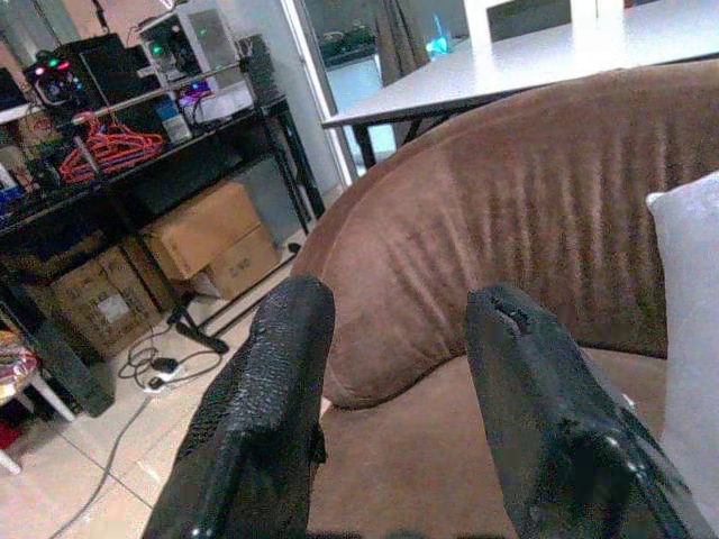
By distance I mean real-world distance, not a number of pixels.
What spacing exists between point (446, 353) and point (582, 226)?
0.289 meters

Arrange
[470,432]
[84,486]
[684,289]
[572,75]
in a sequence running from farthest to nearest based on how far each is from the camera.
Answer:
[84,486] → [572,75] → [470,432] → [684,289]

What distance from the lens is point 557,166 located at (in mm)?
659

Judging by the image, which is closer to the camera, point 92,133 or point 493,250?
point 493,250

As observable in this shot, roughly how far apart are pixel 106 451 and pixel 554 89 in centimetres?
154.7

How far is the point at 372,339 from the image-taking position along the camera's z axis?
69.7cm

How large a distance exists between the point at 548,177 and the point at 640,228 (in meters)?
0.139

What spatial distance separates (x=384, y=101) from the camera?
1.076 meters

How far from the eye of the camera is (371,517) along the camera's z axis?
1.832ft

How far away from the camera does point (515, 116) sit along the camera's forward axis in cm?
70.4

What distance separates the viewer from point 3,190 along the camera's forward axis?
1.707 metres

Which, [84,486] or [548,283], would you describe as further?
[84,486]

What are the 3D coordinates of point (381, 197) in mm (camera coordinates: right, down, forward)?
(24, -114, 724)

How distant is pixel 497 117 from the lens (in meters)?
0.719

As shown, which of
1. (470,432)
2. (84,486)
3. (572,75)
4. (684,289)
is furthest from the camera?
(84,486)

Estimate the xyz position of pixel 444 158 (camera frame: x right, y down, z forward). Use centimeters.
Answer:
(12.4, -17.6, 73.1)

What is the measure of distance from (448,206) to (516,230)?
4.26 inches

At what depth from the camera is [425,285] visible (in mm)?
724

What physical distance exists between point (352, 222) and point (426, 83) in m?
0.590

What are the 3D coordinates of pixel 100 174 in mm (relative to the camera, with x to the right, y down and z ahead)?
(-851, -305, 1462)

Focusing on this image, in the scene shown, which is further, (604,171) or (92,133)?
(92,133)

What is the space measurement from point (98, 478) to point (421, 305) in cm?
118.8

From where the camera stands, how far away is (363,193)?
0.736 meters
